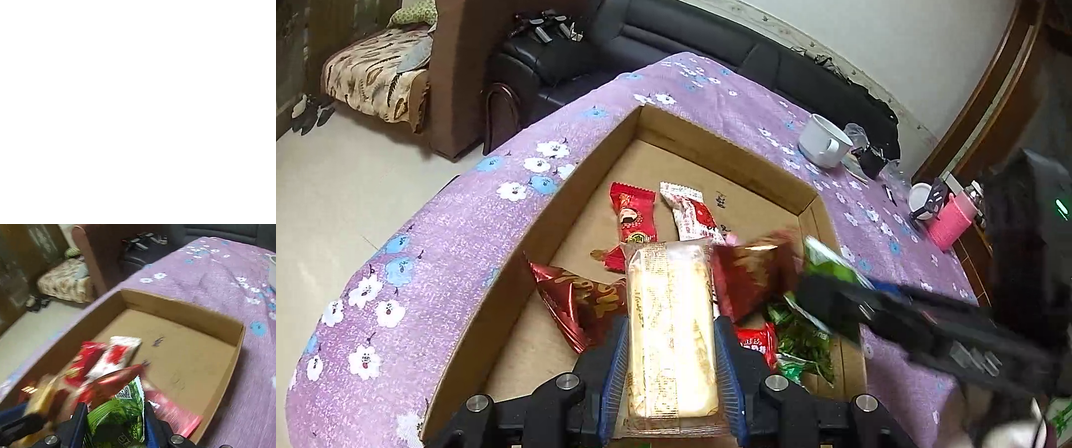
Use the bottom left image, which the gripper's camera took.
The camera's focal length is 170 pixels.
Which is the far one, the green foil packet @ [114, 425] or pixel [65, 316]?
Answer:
pixel [65, 316]
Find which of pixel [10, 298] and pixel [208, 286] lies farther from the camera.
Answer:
pixel [10, 298]
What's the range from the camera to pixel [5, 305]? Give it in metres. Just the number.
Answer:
2.24
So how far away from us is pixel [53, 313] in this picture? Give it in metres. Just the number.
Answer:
2.13
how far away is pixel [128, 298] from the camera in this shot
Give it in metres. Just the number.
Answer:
0.28
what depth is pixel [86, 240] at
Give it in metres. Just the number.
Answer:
1.05
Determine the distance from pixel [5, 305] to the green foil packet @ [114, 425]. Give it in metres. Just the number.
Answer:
3.15
